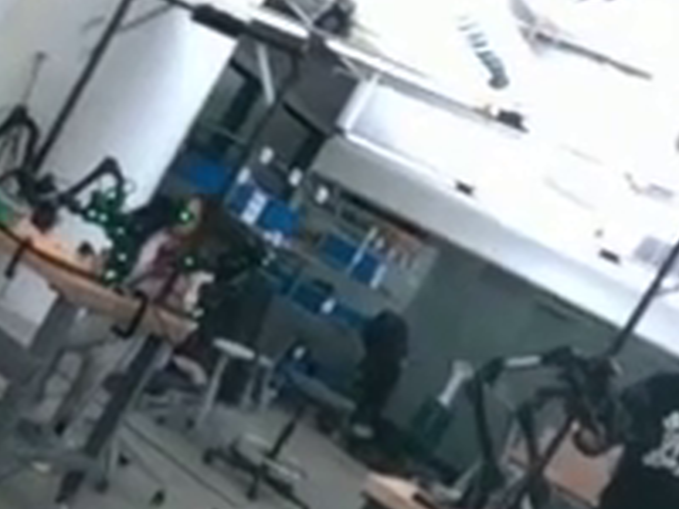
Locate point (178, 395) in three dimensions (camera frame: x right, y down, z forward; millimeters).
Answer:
(-729, 633, 4969)

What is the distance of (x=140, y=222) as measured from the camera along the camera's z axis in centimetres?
449.6

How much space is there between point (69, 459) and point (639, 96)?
111.52 inches

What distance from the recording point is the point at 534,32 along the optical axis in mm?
5216

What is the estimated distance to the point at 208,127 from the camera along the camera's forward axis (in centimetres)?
522.8

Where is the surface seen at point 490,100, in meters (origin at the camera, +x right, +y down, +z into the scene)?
(0.613, -0.661, 5.244)

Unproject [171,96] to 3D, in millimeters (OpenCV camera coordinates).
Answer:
(-793, -734, 5222)

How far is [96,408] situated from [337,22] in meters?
2.175

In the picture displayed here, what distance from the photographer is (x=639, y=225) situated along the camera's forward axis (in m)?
5.106

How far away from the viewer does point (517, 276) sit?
16.904ft

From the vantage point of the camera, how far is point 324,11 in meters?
5.349

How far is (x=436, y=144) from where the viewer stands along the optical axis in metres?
5.286

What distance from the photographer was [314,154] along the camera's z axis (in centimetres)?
530.4

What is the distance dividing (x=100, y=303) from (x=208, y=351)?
1029mm

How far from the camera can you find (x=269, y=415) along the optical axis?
5136 millimetres
